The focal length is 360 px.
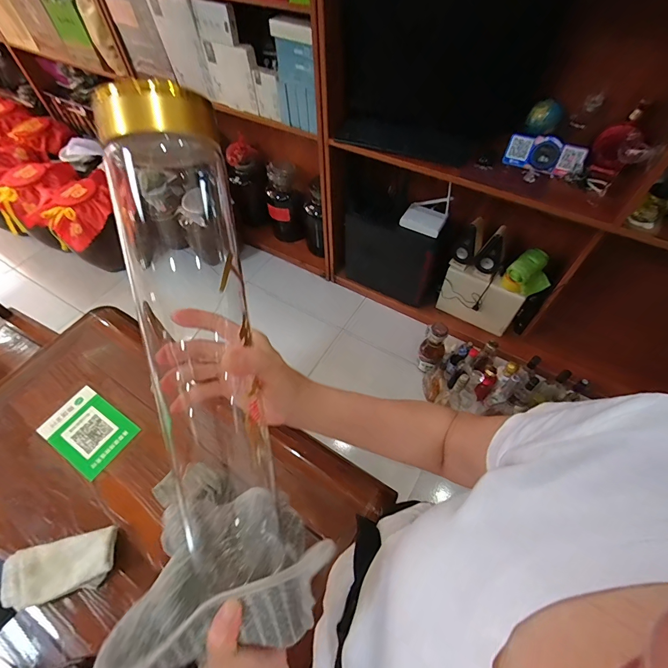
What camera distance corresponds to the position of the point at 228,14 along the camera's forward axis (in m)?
1.06

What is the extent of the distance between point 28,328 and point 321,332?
1039 mm

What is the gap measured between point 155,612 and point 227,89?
1.47 meters

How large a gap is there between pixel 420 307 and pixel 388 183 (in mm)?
573

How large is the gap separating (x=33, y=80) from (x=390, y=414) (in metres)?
2.46

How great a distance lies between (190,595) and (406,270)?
4.517 ft

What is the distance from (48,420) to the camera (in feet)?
2.33

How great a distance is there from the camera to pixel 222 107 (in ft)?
4.29

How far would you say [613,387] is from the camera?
136.3 cm

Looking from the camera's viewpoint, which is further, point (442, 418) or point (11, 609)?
point (11, 609)

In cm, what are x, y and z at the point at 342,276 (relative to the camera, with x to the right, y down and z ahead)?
(4.0, -27.3, 170.2)

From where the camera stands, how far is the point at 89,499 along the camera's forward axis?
2.104 feet

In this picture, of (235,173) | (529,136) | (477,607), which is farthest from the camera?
(235,173)

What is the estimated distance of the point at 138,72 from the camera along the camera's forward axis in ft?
4.60

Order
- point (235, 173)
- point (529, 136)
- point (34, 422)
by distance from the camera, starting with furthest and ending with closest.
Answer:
point (235, 173)
point (529, 136)
point (34, 422)

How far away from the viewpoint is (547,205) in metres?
1.06

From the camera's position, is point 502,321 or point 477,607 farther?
point 502,321

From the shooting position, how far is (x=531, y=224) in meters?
1.32

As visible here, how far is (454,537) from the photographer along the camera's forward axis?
0.24 metres

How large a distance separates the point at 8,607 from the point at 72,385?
38.5 cm

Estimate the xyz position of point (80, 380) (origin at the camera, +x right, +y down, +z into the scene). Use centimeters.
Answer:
(-54.9, 10.2, 77.2)

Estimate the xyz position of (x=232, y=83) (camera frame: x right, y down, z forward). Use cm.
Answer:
(-35.0, -86.1, 122.6)

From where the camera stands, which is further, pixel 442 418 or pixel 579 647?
pixel 442 418
